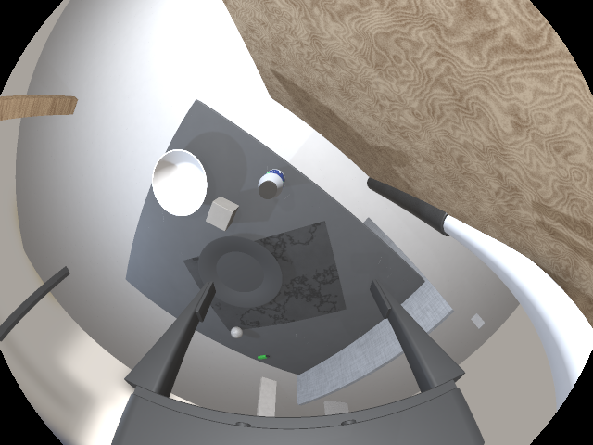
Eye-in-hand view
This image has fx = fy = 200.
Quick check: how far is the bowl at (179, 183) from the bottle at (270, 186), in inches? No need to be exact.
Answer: roughly 11 inches
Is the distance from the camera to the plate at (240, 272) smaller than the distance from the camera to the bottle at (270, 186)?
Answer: no
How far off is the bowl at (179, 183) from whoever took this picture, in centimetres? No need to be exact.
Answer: roughly 44 centimetres
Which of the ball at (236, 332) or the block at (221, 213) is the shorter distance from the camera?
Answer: the block
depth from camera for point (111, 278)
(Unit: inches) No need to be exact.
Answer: roughly 54 inches
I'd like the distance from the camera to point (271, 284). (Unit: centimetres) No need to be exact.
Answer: roughly 54 centimetres
